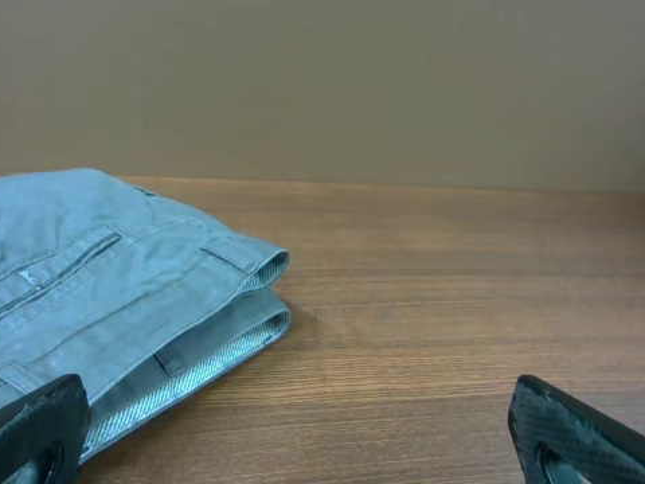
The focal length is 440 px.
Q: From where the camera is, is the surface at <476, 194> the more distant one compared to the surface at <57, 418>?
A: Yes
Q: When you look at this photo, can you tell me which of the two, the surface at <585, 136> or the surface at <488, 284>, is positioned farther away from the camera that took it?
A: The surface at <585, 136>
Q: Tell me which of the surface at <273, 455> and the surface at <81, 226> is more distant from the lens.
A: The surface at <81, 226>
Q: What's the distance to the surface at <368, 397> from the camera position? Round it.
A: Approx. 32 centimeters
